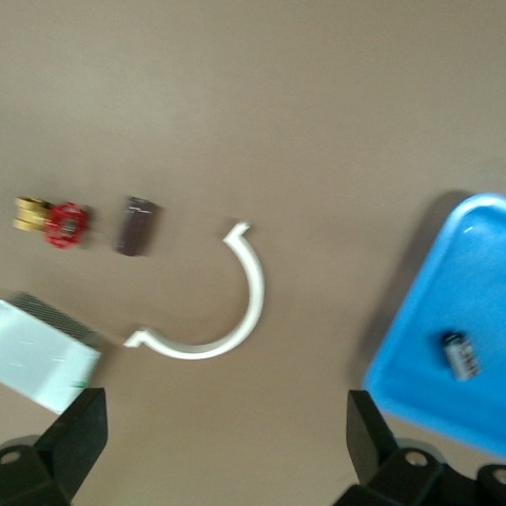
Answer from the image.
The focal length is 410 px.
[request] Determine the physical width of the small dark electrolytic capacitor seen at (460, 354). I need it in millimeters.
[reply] That'd be about 31 millimeters.
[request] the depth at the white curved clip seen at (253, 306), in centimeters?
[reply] Looks like 45.2 centimeters.
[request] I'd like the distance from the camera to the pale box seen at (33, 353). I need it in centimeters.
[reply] The camera is 47.1 centimeters from the pale box seen at (33, 353).
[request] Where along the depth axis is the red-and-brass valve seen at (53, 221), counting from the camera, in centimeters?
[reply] Roughly 42.8 centimeters.
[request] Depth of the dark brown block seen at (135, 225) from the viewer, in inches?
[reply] It's roughly 17.4 inches from the lens.
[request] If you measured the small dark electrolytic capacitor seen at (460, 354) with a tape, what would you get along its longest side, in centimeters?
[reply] That's around 5.5 centimeters.
